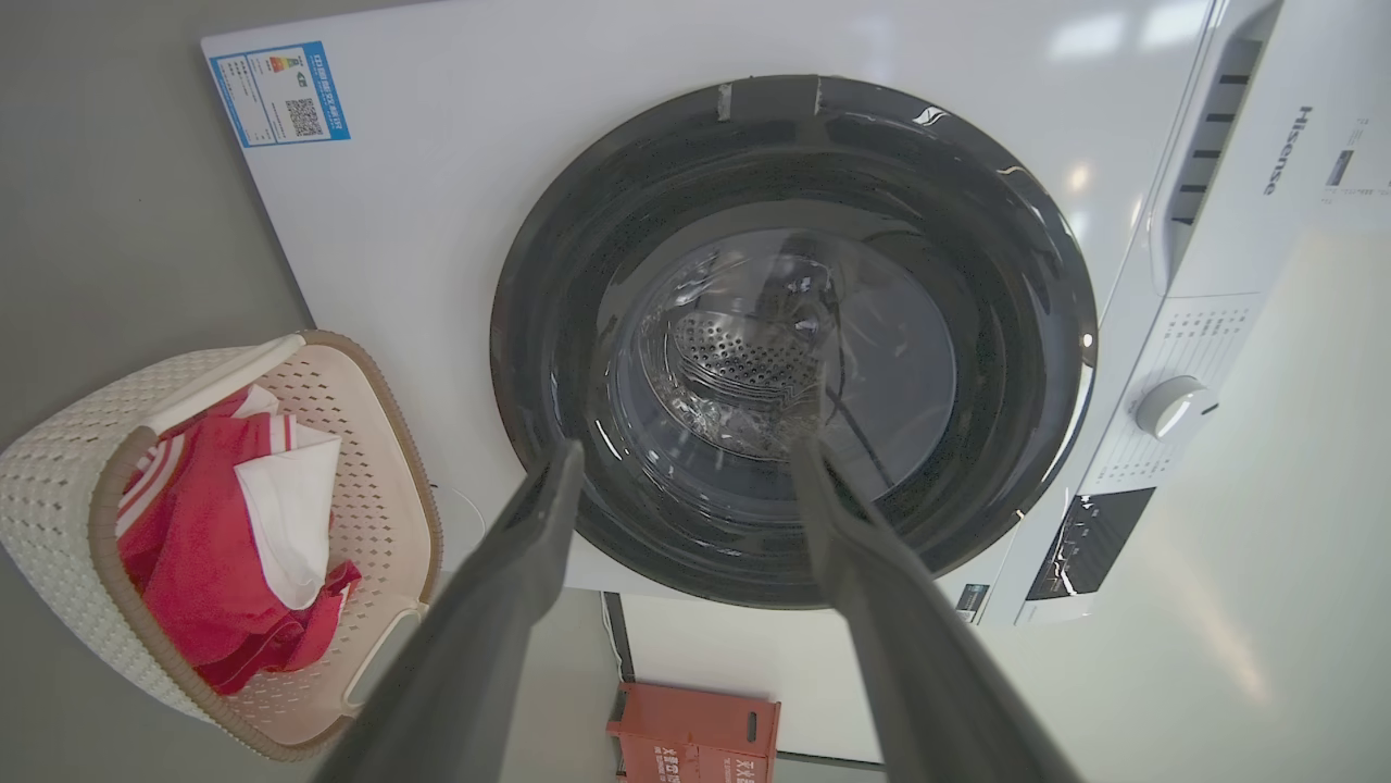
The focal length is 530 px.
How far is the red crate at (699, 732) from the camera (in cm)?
147.3
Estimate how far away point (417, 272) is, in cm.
46.2
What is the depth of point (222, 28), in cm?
39.9
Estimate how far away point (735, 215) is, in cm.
41.1
